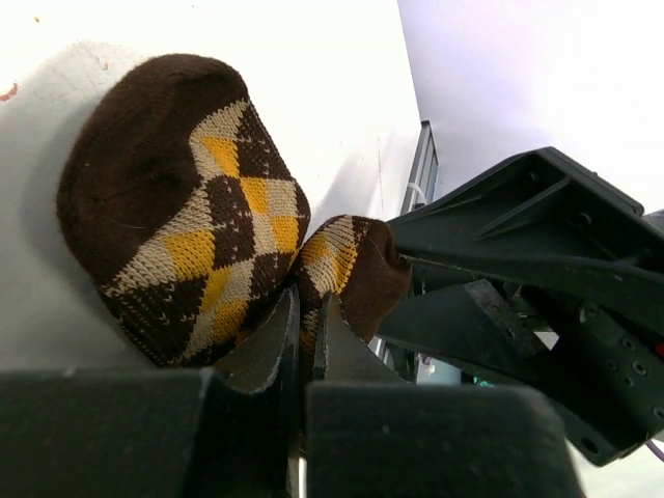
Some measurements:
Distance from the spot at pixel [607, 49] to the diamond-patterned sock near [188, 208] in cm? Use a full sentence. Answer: The direct distance between the diamond-patterned sock near [188, 208] and the spot at pixel [607, 49] works out to 56.4 cm.
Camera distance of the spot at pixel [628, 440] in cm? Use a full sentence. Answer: Measured from the camera, the spot at pixel [628, 440] is 16.5 cm away.
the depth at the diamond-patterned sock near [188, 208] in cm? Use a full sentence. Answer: The distance from the camera to the diamond-patterned sock near [188, 208] is 10.4 cm.
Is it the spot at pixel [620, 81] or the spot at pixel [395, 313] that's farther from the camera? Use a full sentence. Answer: For the spot at pixel [620, 81] versus the spot at pixel [395, 313], the deeper object is the spot at pixel [620, 81].
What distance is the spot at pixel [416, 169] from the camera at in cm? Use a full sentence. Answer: In camera coordinates, the spot at pixel [416, 169] has a depth of 49.0 cm.
